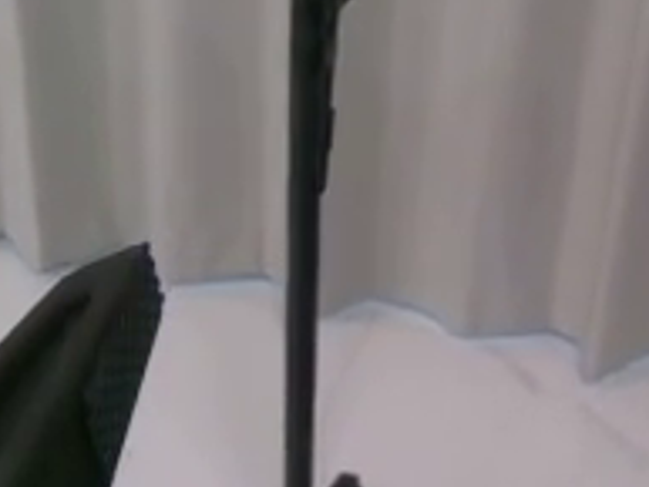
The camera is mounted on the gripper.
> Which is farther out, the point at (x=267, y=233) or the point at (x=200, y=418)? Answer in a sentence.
Between the point at (x=267, y=233) and the point at (x=200, y=418), the more distant from the lens is the point at (x=267, y=233).
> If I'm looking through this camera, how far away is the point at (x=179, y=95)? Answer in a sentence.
The distance from the camera to the point at (x=179, y=95) is 147 cm.
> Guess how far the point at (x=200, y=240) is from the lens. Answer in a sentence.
The distance from the camera to the point at (x=200, y=240) comes out to 156 cm.
